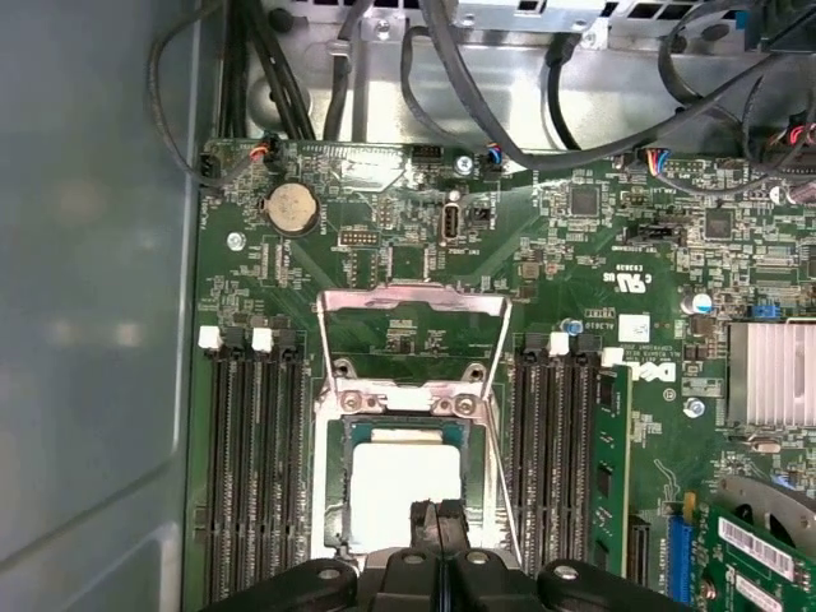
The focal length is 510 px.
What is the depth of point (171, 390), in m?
0.20
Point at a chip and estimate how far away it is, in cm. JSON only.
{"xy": [584, 200], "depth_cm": 21.4}
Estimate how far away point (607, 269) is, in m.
0.21
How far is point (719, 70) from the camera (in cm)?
23.1
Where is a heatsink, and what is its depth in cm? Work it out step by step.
Position in the image: (772, 379)
Edges: (772, 324), (772, 425)
Apparent size = 425 - 324 = 101 px
Physical size ≈ 4.1 cm
Depth = focal length · physical size / apparent size = 510 · 4.1 / 101 = 20.7 cm
